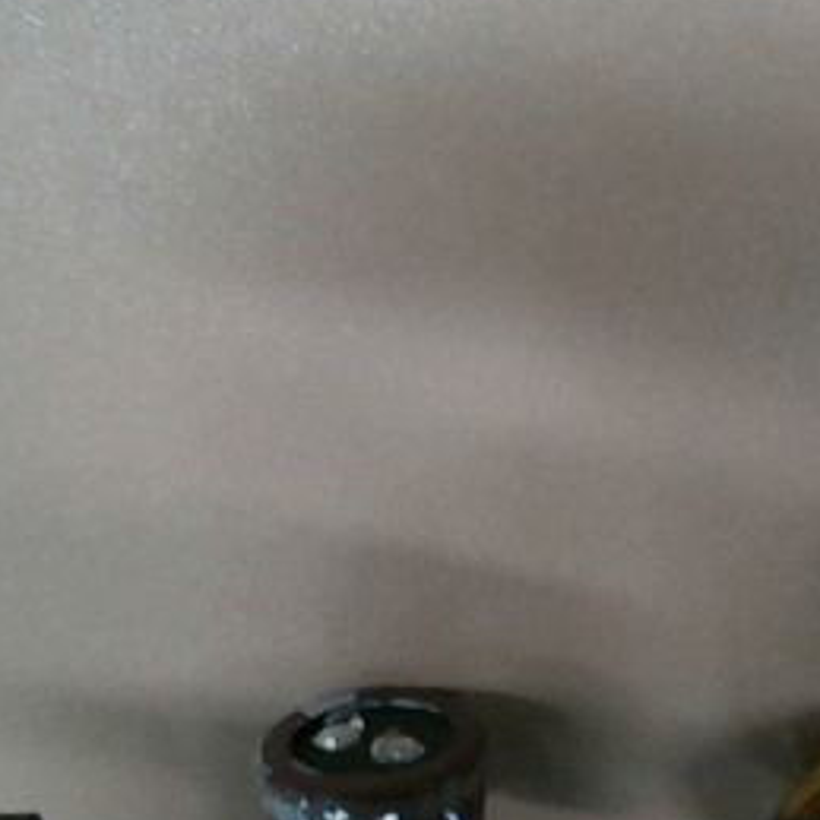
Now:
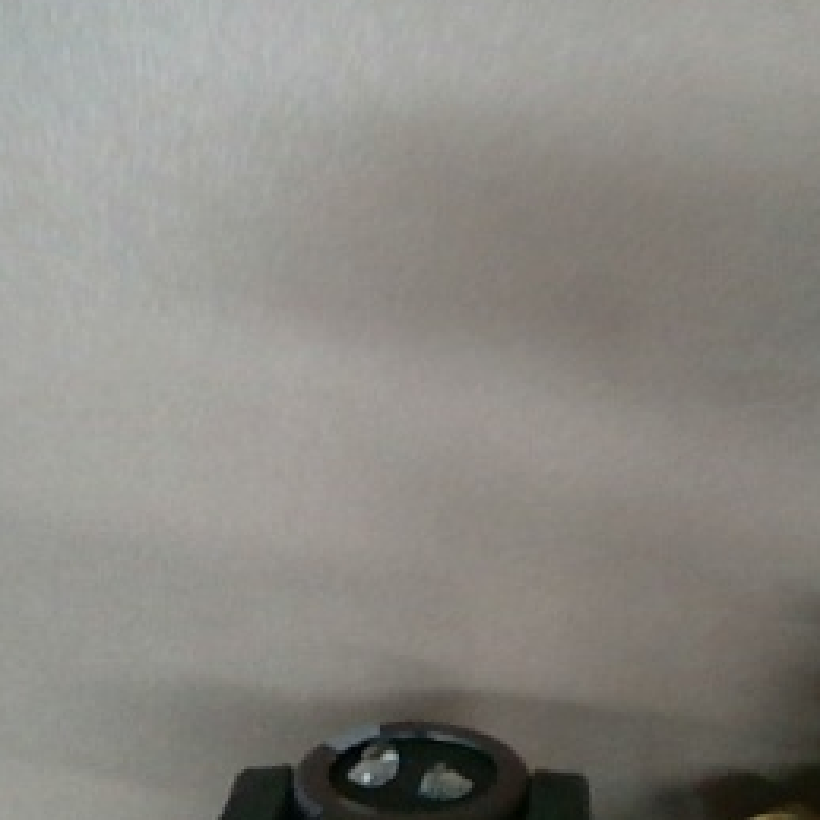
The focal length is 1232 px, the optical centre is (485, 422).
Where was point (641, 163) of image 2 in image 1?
[744, 42]
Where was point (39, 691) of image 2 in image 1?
[87, 618]
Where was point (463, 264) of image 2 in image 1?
[548, 154]
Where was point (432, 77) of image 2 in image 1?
out of view
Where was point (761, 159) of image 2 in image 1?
out of view
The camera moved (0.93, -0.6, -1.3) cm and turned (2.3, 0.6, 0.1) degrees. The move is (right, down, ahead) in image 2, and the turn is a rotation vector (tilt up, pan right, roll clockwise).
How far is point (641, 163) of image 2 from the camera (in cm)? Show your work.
In image 1: (744, 42)
Lens distortion: small
Corrected for the turn = (744, 42) rotated by (-2.3, -0.6, -0.1) degrees = (727, 96)
Parallax in x = 727 - 641 = 86 px
Pixels from centre = 727 - 485 = 242 px
Depth = (focal length * move right - pixels from centre * move ahead) / parallax = (1232 * 0.93 - 242 * (-1.3)) / 86 = (1145.76 - (-314.6)) / 86 = 1460.36 / 86 = 17.0 cm
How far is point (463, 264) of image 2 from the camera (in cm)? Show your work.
In image 1: (548, 154)
Lens distortion: small
Corrected for the turn = (548, 154) rotated by (-2.3, -0.6, -0.1) degrees = (534, 205)
Parallax in x = 534 - 463 = 71 px
Pixels from centre = 534 - 485 = 49 px
Depth = (focal length * move right - pixels from centre * move ahead) / parallax = (1232 * 0.93 - 49 * (-1.3)) / 71 = (1145.76 - (-63.7)) / 71 = 1209.46 / 71 = 17.0 cm
